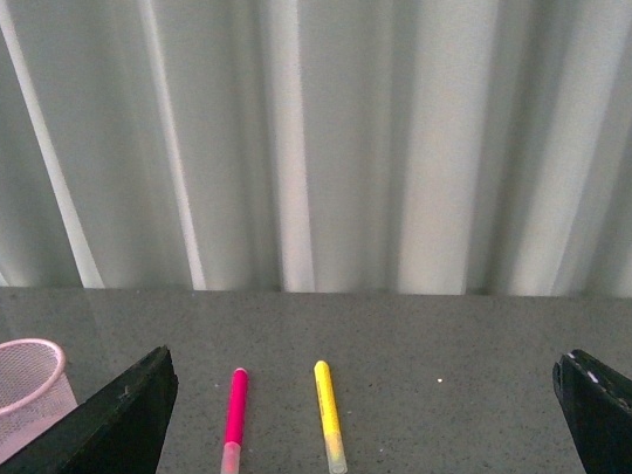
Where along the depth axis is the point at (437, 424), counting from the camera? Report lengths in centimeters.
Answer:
43.8 centimeters
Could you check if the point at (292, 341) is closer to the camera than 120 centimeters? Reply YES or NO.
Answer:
YES
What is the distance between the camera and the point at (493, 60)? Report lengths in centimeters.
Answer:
50.0 centimeters
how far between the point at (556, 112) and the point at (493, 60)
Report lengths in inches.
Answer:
4.0 inches
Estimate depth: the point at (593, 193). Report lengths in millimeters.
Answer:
576 millimeters
